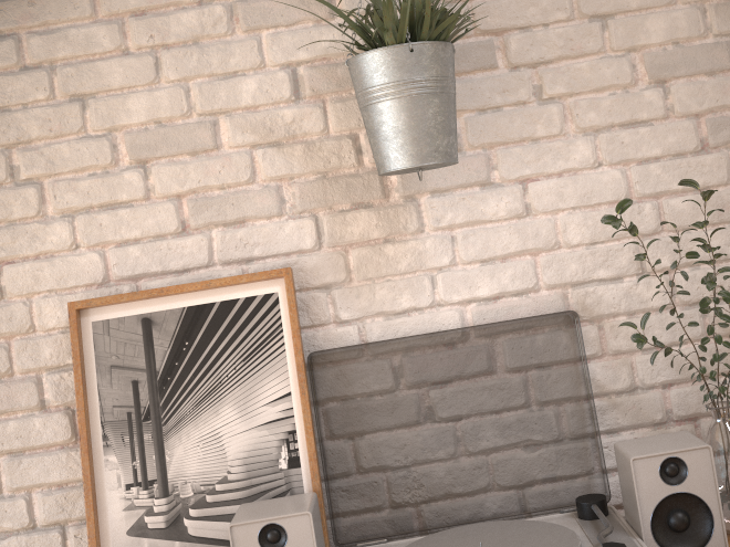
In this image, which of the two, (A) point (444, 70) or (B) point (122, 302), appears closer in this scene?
(A) point (444, 70)

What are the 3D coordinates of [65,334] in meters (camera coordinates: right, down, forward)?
(-0.56, 0.11, 1.88)

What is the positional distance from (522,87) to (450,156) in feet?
1.00

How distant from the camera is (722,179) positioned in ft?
6.02

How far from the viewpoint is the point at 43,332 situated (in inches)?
74.0

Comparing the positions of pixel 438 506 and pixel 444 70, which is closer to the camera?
pixel 444 70

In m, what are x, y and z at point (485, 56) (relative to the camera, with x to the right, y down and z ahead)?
(0.23, -0.41, 1.84)

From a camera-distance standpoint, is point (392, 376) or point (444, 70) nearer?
point (444, 70)

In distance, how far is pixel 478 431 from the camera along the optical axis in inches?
72.4

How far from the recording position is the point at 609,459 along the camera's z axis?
1.86m

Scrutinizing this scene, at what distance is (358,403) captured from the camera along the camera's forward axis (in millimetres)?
1850

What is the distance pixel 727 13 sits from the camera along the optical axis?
182 cm

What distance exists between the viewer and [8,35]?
186cm

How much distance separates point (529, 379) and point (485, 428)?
12cm

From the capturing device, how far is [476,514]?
1.83 m

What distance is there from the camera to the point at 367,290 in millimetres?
1860

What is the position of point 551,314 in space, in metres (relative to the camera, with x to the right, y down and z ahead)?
(0.35, 0.08, 1.82)

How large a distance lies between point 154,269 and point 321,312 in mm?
324

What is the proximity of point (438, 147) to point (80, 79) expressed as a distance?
722 mm

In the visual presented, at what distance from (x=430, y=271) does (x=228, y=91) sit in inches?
20.2

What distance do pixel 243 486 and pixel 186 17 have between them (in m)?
0.87
